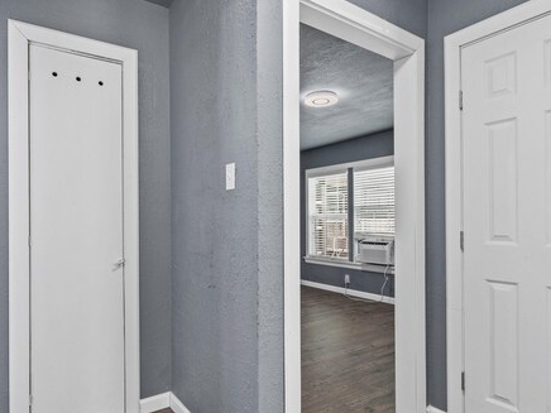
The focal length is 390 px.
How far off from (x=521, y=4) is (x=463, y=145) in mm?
686

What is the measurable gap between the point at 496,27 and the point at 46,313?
2743mm

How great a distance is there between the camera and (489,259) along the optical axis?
207 cm

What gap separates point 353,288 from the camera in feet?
20.7

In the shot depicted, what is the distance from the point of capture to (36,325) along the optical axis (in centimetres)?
194

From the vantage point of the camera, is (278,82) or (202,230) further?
(202,230)

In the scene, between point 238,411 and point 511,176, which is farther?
point 511,176

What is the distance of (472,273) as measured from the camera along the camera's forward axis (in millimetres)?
2137

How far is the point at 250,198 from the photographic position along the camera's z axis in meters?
1.65

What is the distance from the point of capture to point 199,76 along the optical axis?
2104 mm

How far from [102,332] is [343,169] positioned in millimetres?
5080

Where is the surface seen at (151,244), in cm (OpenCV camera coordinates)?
(-78, 24, 237)

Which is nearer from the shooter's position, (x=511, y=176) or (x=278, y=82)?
(x=278, y=82)

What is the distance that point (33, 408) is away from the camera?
74.7 inches

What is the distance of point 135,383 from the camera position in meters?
2.23

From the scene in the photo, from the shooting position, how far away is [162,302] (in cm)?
240

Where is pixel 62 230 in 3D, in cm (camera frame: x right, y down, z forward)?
(-116, 13, 205)

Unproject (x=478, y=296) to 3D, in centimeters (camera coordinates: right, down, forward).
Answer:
(106, 48, 211)

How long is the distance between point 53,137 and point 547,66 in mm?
2458

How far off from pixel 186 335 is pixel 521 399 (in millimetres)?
1739

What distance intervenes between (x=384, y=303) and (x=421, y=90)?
4029 mm
